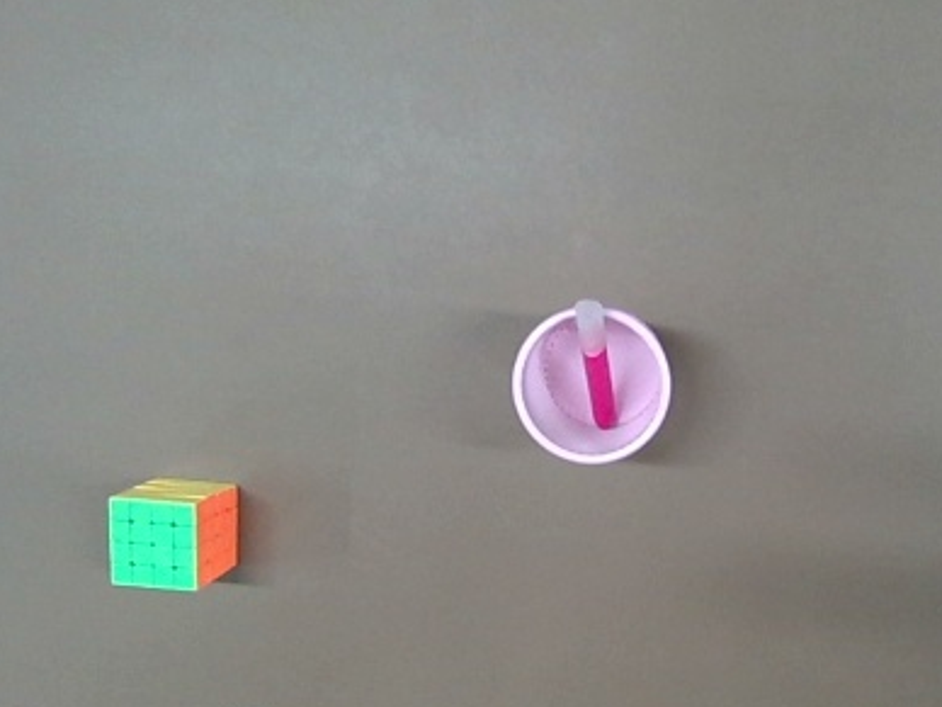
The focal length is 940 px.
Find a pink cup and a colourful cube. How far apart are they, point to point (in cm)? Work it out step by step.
Pink cup: at (549, 387), depth ≈ 61.8 cm
Colourful cube: at (173, 525), depth ≈ 60.8 cm
Offset in the image plane ≈ 26.0 cm
Depth offset = 61.8 − 60.8 = 1.0 cm
Distance = √(offset in the image plane² + depth offset²) = √(26.0² + 1.0²) = 26.0 cm
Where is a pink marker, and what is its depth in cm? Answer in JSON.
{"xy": [588, 312], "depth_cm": 53.9}
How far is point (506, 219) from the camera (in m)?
0.623
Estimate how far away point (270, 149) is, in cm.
62.6
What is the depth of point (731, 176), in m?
0.610
